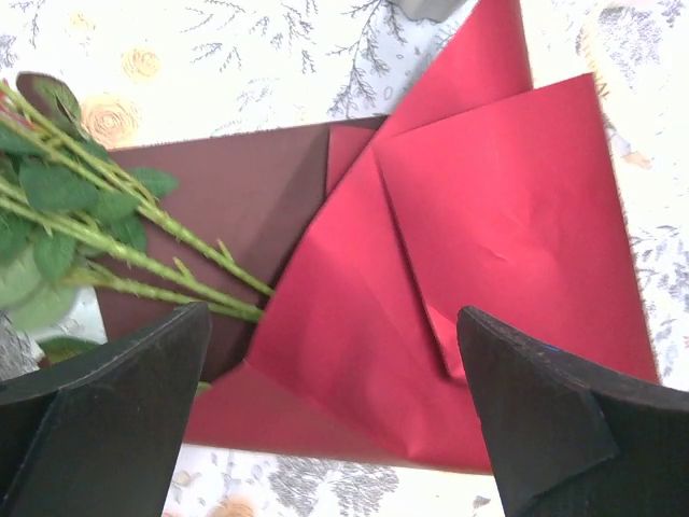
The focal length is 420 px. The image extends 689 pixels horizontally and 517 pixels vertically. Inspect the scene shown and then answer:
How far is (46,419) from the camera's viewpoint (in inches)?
2.63

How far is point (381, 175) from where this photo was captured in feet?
0.777

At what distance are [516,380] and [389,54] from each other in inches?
10.58

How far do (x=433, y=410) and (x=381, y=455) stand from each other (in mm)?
39

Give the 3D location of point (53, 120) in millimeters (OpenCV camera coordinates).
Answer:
(-150, -75, 221)

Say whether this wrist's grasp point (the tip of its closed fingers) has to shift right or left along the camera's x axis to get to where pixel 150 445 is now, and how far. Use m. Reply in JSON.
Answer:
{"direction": "left", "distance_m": 0.045}

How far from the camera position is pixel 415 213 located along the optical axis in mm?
239

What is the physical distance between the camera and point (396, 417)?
23.2cm

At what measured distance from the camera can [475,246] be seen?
0.794 feet

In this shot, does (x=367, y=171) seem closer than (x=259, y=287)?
Yes

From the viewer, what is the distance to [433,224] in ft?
0.786

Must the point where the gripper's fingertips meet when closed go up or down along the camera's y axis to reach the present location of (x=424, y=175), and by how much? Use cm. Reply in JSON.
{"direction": "up", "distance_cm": 6.7}

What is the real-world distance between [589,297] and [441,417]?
0.117 metres

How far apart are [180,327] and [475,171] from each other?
184 millimetres

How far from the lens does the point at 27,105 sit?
209 mm

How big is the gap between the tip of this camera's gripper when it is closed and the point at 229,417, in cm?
9.8

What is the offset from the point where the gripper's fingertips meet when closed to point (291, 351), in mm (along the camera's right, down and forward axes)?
(-20, 25, 56)

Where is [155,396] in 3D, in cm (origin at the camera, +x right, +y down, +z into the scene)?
(-4.6, 3.4, 10.7)

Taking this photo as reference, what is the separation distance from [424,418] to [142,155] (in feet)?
0.735

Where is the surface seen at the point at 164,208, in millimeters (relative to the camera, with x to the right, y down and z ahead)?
(-102, -32, 250)

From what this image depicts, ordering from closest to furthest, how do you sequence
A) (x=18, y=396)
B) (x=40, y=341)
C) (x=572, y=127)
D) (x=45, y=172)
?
(x=18, y=396)
(x=45, y=172)
(x=40, y=341)
(x=572, y=127)

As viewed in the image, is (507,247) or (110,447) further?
(507,247)

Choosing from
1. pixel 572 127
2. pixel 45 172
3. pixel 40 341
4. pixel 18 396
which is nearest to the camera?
pixel 18 396

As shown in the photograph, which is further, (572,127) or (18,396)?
(572,127)

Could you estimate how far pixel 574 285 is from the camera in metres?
0.254

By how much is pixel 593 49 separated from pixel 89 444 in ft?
1.468

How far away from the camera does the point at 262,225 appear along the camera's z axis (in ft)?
0.879
